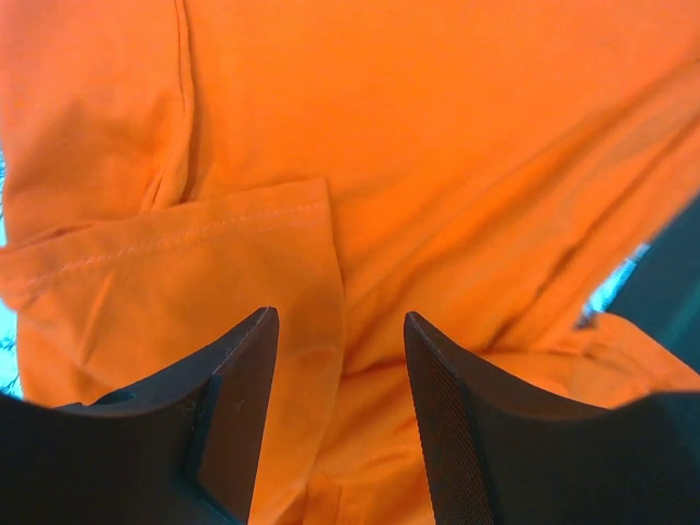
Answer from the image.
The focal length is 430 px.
**What's the depth to the sleeve hem at pixel <219, 224>? [cm]**
about 17.9 centimeters

**left/right distance from the fingertips to the sleeve hem at pixel <219, 224>
[cm]**
left: 5.0 centimeters

